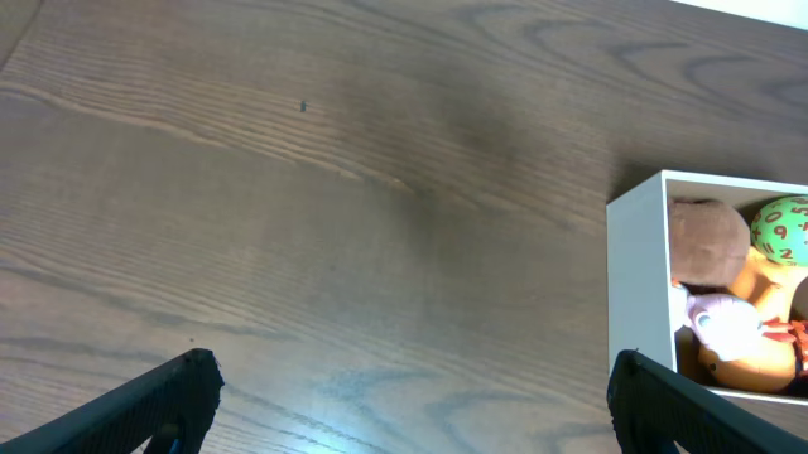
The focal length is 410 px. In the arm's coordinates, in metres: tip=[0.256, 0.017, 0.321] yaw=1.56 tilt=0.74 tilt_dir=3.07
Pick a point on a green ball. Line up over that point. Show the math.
Green ball: at (780, 220)
Going straight down, the gripper lands at: (388, 352)
Gap right in the picture ≈ 0.351 m
Gap up in the picture ≈ 0.116 m
Picture right, in the arm's axes = (cos(yaw), sin(yaw)) = (cos(1.56), sin(1.56)) = (0.011, 1.000)
Picture up, in the arm's axes = (-sin(yaw), cos(yaw)) = (-1.000, 0.011)
Move = gap right × picture right + gap up × picture up = 0.351 × (0.011, 1.000) + 0.116 × (-1.000, 0.011) = (-0.112, 0.352) m
New position = tip + move = (0.256, 0.017) + (-0.112, 0.352) = (0.144, 0.369) m
Distance to move = √((-0.112)² + 0.352²) = 0.369 m
Lined up to begin with (within 0.02 m)? 0.369 ≥ 0.02, so no
